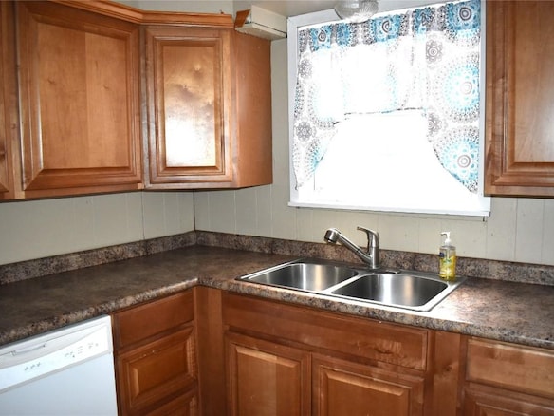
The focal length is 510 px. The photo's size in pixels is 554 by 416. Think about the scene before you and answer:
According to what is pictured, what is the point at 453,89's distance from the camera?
6.86 feet

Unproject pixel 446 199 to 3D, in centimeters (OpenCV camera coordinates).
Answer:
(74, -4, 222)

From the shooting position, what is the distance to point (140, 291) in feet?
6.60

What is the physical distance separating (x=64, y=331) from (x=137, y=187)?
803 mm

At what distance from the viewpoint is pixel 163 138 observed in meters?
2.36

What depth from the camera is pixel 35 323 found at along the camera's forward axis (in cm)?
167

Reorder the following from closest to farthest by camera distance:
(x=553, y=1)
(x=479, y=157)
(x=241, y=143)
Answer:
1. (x=553, y=1)
2. (x=479, y=157)
3. (x=241, y=143)

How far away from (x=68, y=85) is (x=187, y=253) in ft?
3.63

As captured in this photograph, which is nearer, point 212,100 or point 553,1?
point 553,1

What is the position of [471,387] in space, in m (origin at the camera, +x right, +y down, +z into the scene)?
(0.62, 0.57, 1.62)

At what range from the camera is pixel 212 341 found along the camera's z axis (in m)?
2.22

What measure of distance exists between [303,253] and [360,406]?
0.93 m

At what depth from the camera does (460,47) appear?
6.77ft

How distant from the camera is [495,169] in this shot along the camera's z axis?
1772 mm

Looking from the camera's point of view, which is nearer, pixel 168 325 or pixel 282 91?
pixel 168 325

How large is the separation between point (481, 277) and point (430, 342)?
23.3 inches

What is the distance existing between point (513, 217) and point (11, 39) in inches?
79.2

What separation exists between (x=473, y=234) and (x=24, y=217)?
1920 millimetres

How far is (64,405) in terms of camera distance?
1.69 meters

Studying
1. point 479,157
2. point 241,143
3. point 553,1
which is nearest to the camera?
point 553,1

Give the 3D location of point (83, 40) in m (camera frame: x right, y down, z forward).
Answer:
(-0.77, -0.67, 2.05)

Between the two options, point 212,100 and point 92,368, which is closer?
point 92,368

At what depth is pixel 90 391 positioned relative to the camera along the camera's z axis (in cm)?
177
